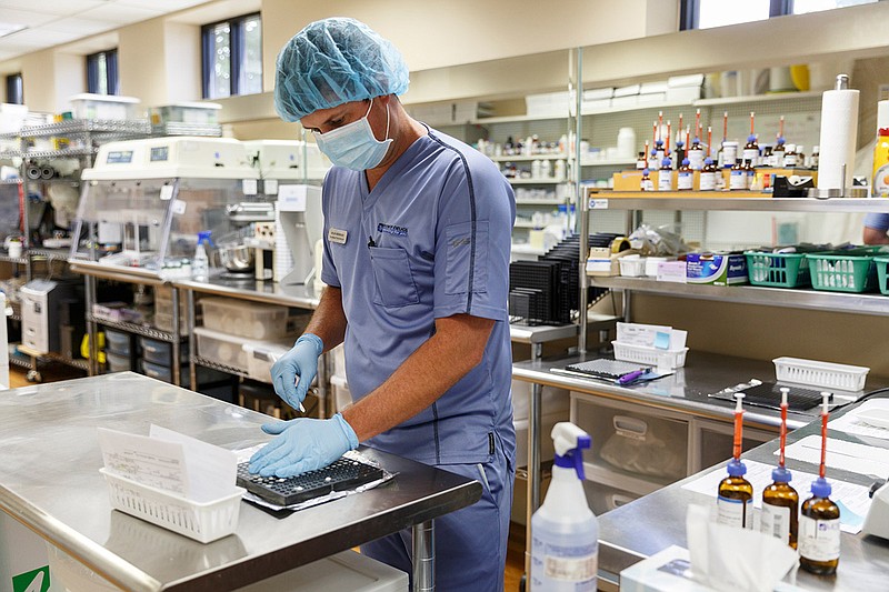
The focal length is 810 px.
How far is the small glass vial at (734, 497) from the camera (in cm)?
118.1
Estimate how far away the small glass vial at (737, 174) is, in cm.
268.6
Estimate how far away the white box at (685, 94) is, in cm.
525.0
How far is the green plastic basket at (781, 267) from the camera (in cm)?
267.6
